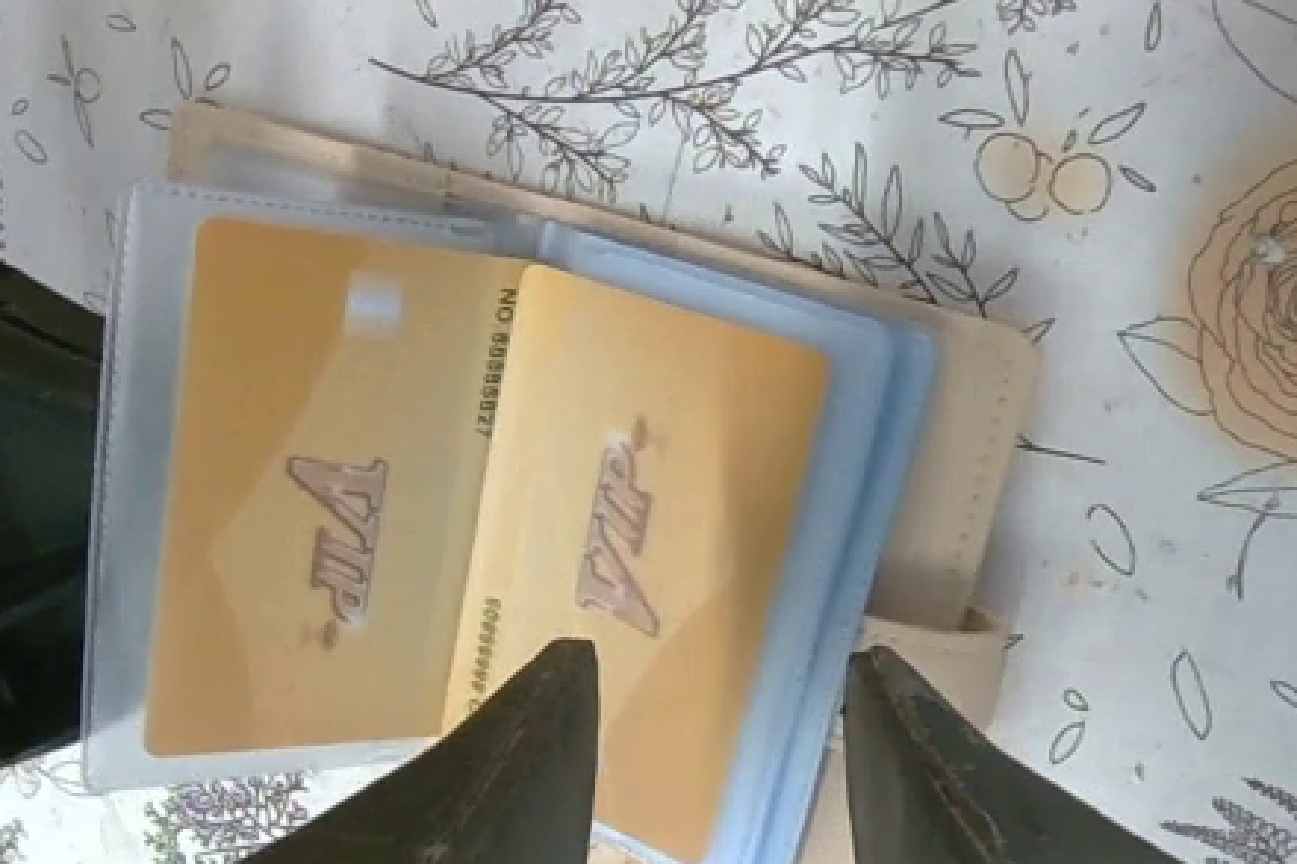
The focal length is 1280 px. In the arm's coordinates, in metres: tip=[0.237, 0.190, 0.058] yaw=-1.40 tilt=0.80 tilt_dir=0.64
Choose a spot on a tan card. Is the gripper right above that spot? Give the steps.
Tan card: at (343, 325)
Going straight down, the gripper lands at: (843, 595)
Error right in the image ≈ -0.067 m
Error up in the image ≈ 0.040 m
Image right, in the arm's axes = (cos(yaw), sin(yaw)) = (cos(-1.40), sin(-1.40)) = (0.170, -0.985)
Image up, in the arm's axes = (-sin(yaw), cos(yaw)) = (0.985, 0.170)
Move = error right × image right + error up × image up = -0.067 × (0.170, -0.985) + 0.040 × (0.985, 0.170) = (0.028, 0.073) m
Goal = tip + move = (0.237, 0.190) + (0.028, 0.073) = (0.265, 0.263) m
Distance to move = √(0.028² + 0.073²) = 0.078 m
Lined up (within 0.02 m)? 0.078 ≥ 0.02, so no
